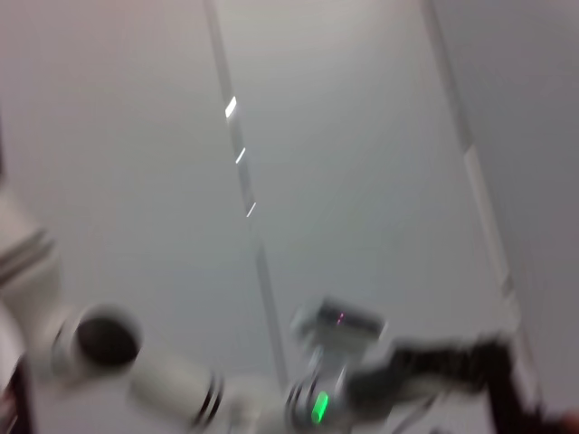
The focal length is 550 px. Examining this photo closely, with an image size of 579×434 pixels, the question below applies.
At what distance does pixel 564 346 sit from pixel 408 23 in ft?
2.016

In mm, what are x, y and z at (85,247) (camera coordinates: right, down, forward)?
(-336, 46, 881)

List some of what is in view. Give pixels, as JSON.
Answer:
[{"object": "blurred white arm segment", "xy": [173, 384]}]

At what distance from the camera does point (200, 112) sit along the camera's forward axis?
0.943 metres

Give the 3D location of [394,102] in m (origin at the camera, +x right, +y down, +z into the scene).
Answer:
(0.177, -0.207, 0.979)

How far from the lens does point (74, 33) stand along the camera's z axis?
3.124ft

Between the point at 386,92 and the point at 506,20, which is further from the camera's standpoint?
the point at 386,92

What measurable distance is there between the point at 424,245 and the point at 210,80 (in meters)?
0.467

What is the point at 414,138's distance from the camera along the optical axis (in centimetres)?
96.8

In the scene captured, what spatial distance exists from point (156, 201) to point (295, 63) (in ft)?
1.129

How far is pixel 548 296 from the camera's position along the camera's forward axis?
2.805 feet

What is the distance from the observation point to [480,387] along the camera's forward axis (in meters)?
0.384

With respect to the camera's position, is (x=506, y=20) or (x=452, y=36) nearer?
(x=506, y=20)

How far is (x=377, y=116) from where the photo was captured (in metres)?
0.971

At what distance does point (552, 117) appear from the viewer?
0.783 metres

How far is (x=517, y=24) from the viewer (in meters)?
0.825

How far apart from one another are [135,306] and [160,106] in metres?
0.340
